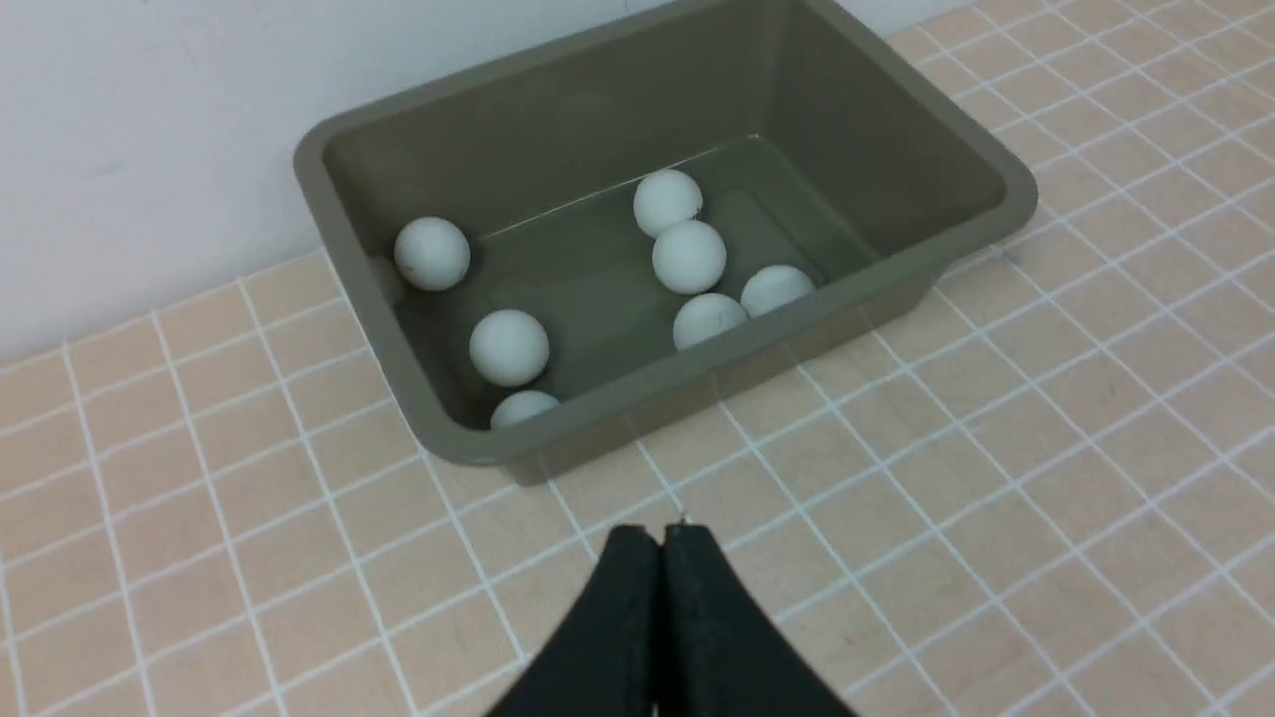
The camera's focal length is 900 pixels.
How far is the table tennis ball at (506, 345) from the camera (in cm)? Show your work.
Physical size ≈ 4.1 cm
Edge pixels: (481, 320), (537, 375)
Size in pixels = sqrt((537 - 481)^2 + (375 - 320)^2) = 78 px
Depth = focal length * physical size / size in pixels = 900 * 4.1 / 78 = 47.3 cm
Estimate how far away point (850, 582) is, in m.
0.406
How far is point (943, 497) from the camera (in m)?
0.431
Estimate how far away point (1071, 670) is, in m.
0.380
